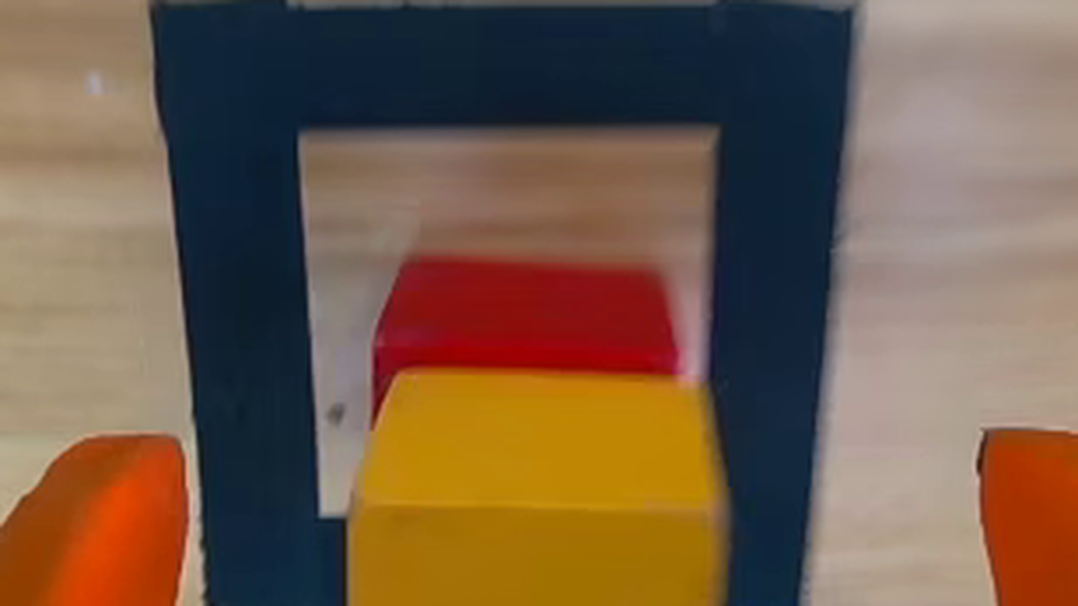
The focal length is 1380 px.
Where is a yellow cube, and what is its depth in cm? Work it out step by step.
Pixel: (533, 590)
Opposite edges: (351, 595), (719, 595)
Size in the image = 719 − 351 = 368 px
Physical size ≈ 3.8 cm
Distance = focal length × physical size / size in the image = 1380 × 3.8 / 368 = 14.2 cm
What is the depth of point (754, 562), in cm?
22.9
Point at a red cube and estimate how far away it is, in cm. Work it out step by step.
Pixel: (526, 317)
Opposite edges: (376, 334), (671, 302)
Size in the image = √((671 − 376)² + (334 − 302)²) = 297 px
Physical size ≈ 4.5 cm
Distance = focal length × physical size / size in the image = 1380 × 4.5 / 297 = 20.9 cm
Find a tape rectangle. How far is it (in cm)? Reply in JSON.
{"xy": [225, 310], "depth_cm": 21.5}
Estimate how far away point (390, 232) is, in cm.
21.0
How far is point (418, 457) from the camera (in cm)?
15.0
